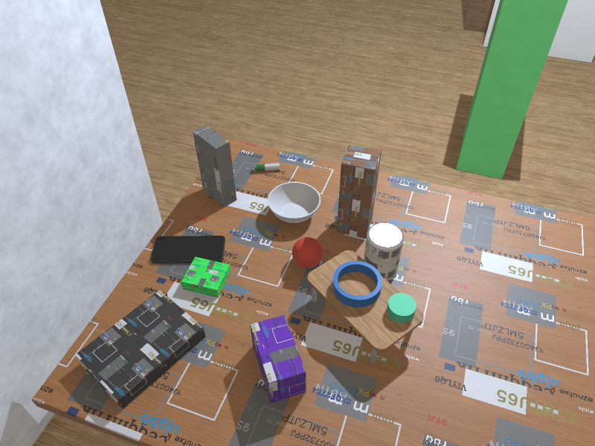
Calculate the distance from the box at (278, 358) to the spot at (195, 245).
(A) 14.9 inches
(B) 9.5 inches
(A)
How much depth separates the box at (278, 358) from the battery at (267, 166)?
(A) 30.7 inches
(B) 17.6 inches
(B)
distance from camera to the spot at (377, 320)?
(A) 66.3 inches
(B) 36.9 inches
(C) 20.6 inches
(B)
Depth-wise, which is further back, the spot at (195, 245) or the spot at (385, 428)?
(A) the spot at (195, 245)
(B) the spot at (385, 428)
(A)
Can you tell how far the spot at (152, 352) is from the camera?
(A) 8.9 inches
(B) 36.7 inches
(C) 18.1 inches
(B)
Please report the distance between the lens and the spot at (146, 310).
(A) 39.2 inches
(B) 20.2 inches
(A)
Range to the spot at (242, 172)?
(A) 52.5 inches
(B) 26.9 inches
(A)
